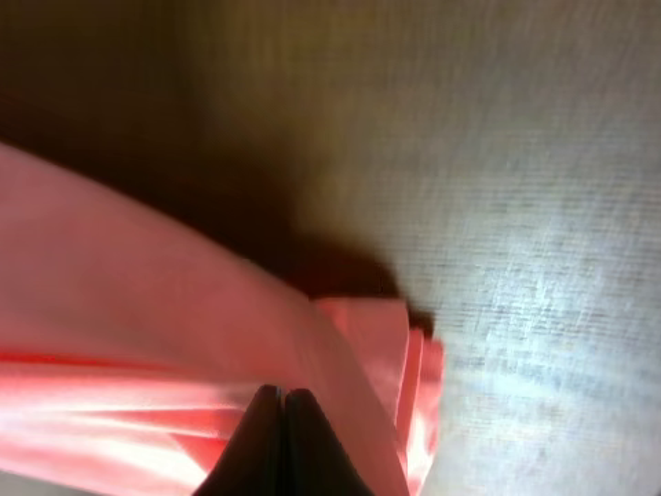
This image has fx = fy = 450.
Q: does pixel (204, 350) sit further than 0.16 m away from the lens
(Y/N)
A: N
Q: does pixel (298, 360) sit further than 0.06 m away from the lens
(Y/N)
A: Y
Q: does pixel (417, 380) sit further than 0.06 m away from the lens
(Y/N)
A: Y
